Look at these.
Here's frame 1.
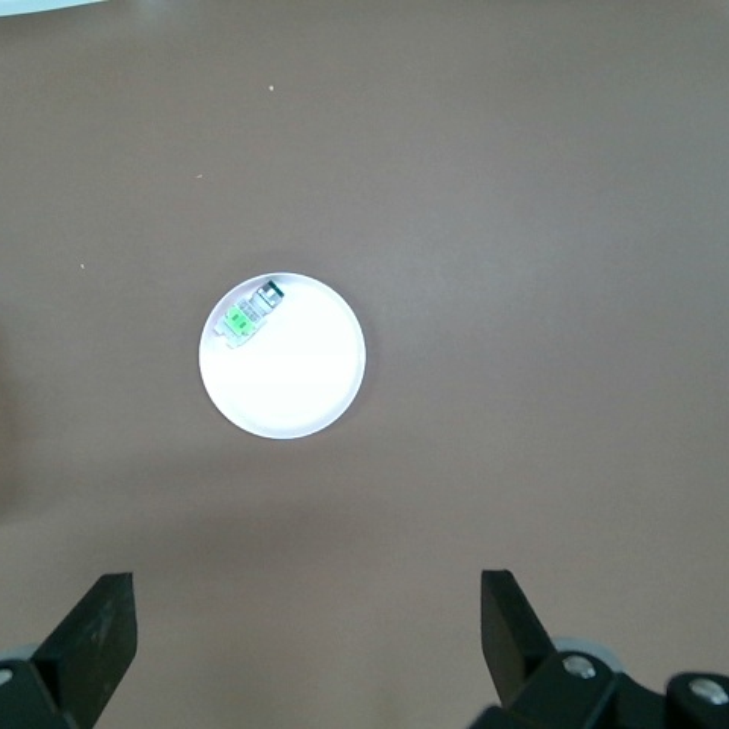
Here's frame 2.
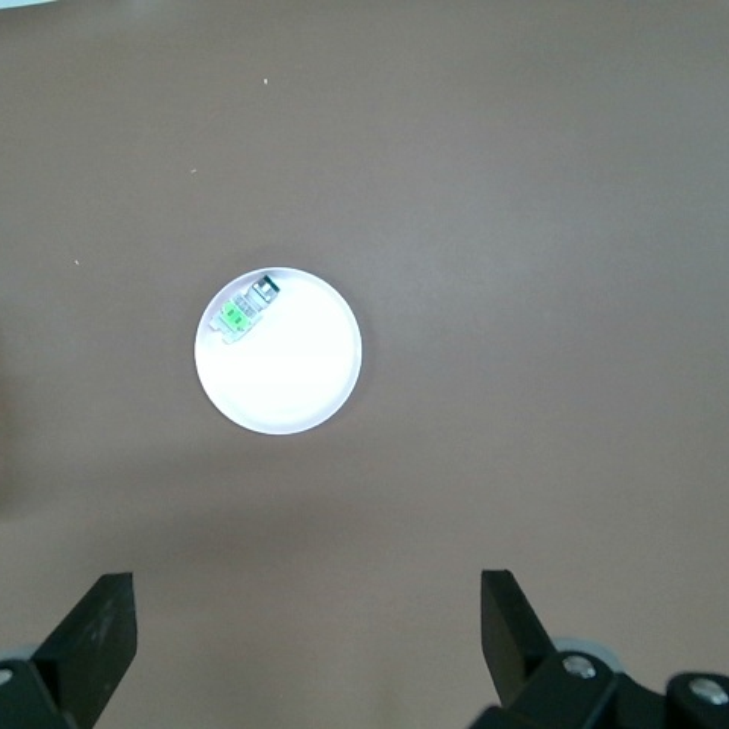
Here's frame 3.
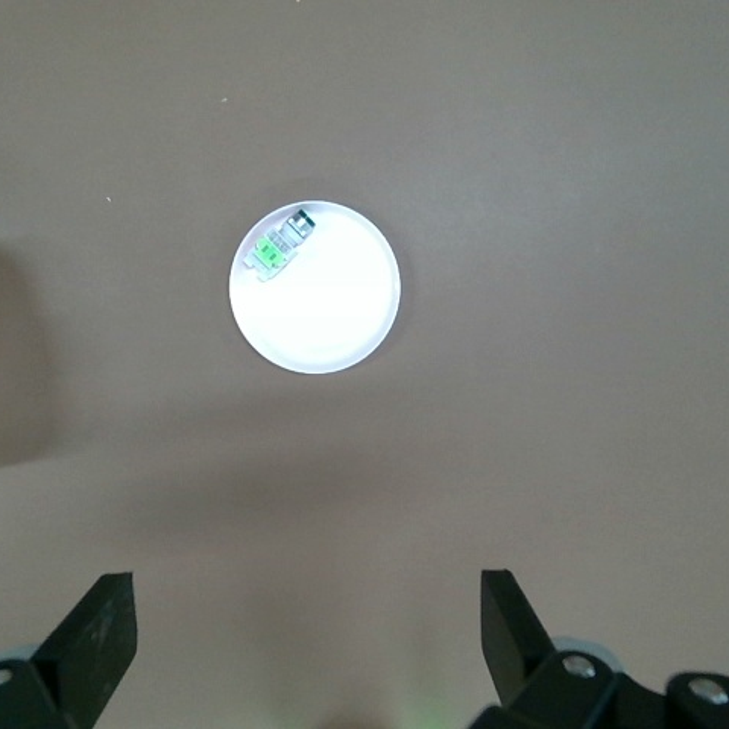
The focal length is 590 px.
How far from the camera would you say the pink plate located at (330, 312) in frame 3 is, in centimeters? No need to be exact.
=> approximately 65 centimeters
